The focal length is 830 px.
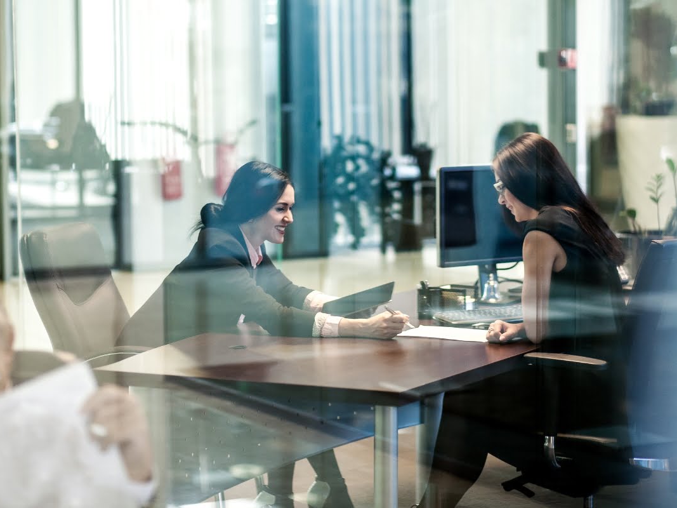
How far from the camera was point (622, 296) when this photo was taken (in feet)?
8.20

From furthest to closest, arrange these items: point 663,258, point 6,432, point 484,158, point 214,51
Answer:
point 484,158 → point 214,51 → point 663,258 → point 6,432

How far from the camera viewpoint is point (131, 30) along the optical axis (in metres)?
2.85

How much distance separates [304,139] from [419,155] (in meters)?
1.05

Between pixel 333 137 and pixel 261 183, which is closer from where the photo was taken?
pixel 261 183

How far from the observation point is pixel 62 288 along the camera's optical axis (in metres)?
2.54

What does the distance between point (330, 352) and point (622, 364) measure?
0.87 meters

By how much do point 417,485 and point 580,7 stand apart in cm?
162

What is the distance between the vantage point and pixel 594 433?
8.43 feet

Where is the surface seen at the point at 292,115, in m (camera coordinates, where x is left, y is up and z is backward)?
(0.28, 0.83, -5.01)

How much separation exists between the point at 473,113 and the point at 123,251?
325cm

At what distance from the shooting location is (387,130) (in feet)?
19.2

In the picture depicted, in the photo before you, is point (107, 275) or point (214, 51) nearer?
point (107, 275)

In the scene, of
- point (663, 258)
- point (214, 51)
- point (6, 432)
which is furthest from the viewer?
point (214, 51)

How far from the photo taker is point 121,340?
2704mm

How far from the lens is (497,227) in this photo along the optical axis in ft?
10.5

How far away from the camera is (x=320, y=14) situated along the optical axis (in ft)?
17.8

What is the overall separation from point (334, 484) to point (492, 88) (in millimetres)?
3816

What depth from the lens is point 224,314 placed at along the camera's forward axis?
2.68 meters

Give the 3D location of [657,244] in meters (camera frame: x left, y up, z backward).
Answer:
(-0.88, 0.03, -2.30)

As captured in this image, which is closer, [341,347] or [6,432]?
[6,432]

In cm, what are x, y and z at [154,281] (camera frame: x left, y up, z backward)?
(65, -10, -292)

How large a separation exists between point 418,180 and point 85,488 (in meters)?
4.51
